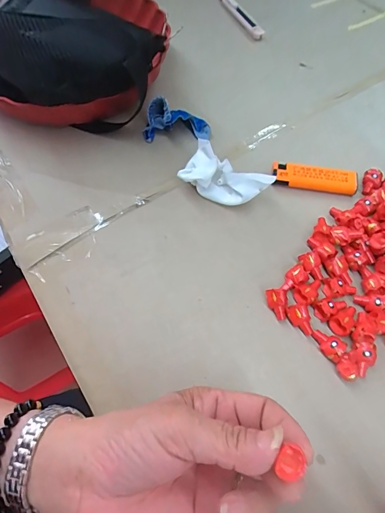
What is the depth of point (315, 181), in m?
0.338
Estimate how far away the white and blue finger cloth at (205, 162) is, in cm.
35.2
